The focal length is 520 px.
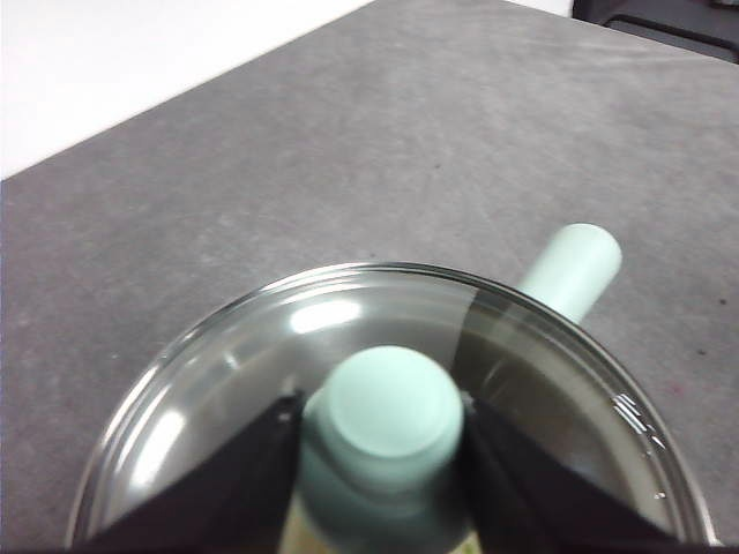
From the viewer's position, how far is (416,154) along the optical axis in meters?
0.48

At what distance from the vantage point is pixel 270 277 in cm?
38.2

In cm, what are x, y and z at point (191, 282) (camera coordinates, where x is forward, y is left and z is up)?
(37.8, 13.5, -0.3)

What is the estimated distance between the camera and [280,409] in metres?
0.11

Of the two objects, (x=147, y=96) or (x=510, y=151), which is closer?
(x=510, y=151)

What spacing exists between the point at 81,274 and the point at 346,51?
15.53 inches

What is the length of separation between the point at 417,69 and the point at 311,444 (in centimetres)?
54.8

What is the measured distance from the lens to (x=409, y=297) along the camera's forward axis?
0.19 m

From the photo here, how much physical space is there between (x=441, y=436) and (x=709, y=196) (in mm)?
431

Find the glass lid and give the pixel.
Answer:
[231, 369]

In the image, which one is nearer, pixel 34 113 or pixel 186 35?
pixel 34 113

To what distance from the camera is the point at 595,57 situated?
60.0 centimetres

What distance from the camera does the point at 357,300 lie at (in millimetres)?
192

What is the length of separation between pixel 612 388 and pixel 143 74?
0.52m

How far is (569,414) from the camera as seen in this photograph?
170 millimetres

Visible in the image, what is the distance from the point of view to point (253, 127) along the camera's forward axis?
513 mm

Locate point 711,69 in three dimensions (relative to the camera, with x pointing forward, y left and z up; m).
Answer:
(0.578, -0.367, 0.229)

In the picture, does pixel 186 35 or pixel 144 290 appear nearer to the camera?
pixel 144 290
